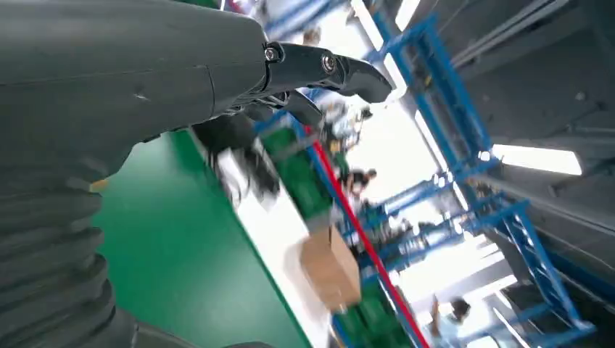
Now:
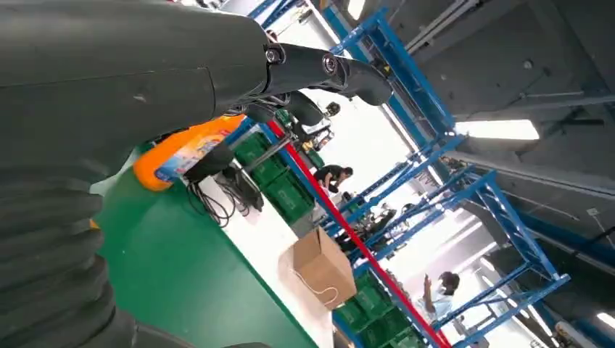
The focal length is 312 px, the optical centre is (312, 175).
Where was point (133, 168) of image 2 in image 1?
hidden
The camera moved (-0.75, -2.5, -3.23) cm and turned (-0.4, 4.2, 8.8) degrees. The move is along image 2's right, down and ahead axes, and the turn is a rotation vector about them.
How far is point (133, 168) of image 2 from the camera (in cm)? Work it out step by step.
Same point in image 1: hidden, so can't triangulate
Depth ≈ 65.5 cm
